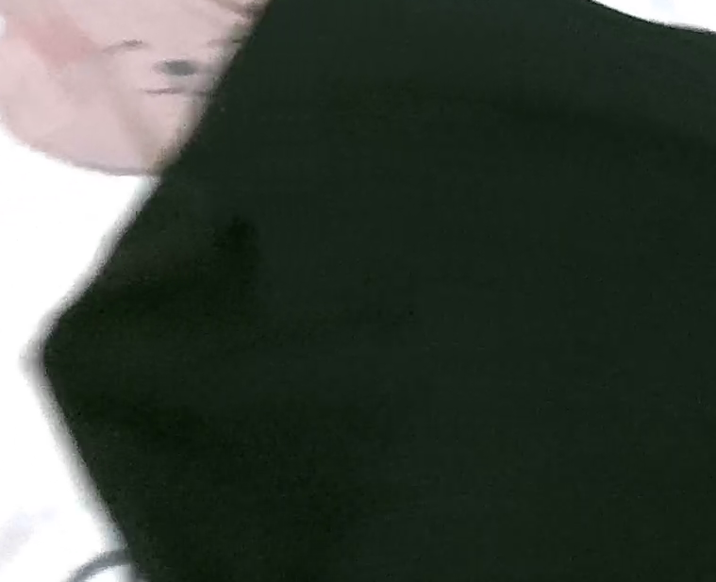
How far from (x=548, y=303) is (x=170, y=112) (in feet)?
0.445

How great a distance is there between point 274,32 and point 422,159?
0.280 ft

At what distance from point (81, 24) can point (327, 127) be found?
4.53 inches

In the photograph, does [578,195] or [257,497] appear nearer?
[257,497]

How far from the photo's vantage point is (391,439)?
0.171 metres

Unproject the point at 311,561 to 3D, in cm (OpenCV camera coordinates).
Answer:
(-1.1, 6.1, 15.0)

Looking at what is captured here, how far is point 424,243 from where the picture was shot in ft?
0.679

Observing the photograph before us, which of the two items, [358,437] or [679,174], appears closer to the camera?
[358,437]

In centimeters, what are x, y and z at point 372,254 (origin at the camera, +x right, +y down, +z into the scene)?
(0.4, -1.1, 20.2)

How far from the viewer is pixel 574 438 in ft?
0.589

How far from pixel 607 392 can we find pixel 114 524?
0.448 ft

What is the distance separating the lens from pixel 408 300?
19.5 centimetres

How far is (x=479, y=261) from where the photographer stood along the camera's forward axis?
0.207 meters

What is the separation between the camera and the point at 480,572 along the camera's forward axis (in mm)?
154

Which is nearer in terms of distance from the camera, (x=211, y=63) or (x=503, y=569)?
(x=503, y=569)

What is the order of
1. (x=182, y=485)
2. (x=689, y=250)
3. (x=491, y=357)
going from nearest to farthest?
(x=182, y=485), (x=491, y=357), (x=689, y=250)

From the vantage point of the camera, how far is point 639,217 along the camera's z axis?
0.760ft

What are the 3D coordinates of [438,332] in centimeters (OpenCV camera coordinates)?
(2.2, 1.1, 19.1)

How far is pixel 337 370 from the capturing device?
179 mm

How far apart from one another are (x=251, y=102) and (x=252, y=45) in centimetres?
3.5

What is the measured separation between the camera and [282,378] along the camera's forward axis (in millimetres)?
175

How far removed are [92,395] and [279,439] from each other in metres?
0.048

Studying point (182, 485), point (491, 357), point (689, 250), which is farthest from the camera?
point (689, 250)
